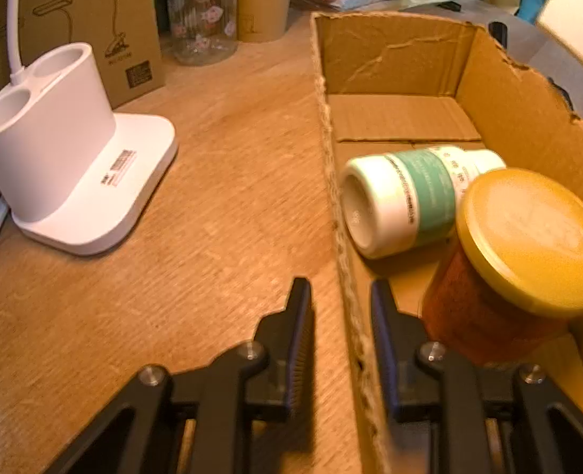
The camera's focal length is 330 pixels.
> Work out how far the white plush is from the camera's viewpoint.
I don't see any white plush in this image.
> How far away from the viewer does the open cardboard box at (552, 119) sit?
Roughly 4.6 in.
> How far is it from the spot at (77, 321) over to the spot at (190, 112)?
Roughly 6.2 in in a straight line.
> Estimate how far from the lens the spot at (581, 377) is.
It's roughly 3.8 in from the lens.
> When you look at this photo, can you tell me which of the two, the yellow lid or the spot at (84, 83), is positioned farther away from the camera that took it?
the spot at (84, 83)
